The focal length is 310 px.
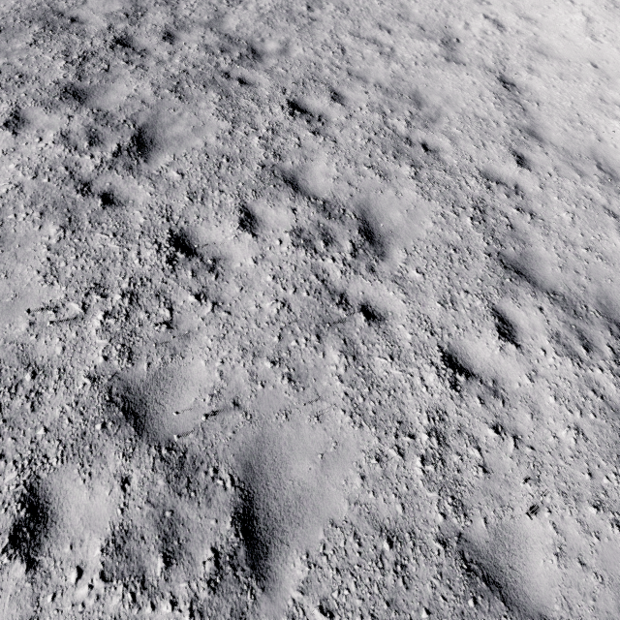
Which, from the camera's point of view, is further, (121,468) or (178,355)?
(178,355)

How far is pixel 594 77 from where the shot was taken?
27.2 ft

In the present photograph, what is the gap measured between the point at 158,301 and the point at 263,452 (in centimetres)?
224

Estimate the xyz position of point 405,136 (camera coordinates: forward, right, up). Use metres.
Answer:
(6.40, 1.97, 3.59)

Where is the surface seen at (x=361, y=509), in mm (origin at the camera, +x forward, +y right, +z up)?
(3260, 545, -2093)

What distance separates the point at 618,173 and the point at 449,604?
856 centimetres

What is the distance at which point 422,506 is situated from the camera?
3.38 metres

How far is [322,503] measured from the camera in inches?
127

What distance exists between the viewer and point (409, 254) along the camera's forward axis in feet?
16.1

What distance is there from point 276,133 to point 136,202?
9.65ft

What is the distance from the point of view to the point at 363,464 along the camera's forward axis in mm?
3461

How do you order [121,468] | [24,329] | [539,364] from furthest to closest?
[539,364] > [24,329] > [121,468]

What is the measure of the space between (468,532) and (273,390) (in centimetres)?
259

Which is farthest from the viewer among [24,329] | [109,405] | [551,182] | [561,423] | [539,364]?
[551,182]

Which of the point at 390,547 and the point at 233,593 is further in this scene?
the point at 390,547

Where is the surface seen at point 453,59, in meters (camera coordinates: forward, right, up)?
(8.30, 3.85, 6.71)

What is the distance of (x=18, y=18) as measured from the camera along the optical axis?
659cm

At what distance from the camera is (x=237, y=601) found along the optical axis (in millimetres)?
2754

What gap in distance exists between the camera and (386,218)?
17.1ft

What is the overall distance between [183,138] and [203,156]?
1.91ft

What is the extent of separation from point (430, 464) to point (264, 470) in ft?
6.23

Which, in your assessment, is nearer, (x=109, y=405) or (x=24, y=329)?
(x=109, y=405)

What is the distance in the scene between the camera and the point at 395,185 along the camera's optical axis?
18.5ft
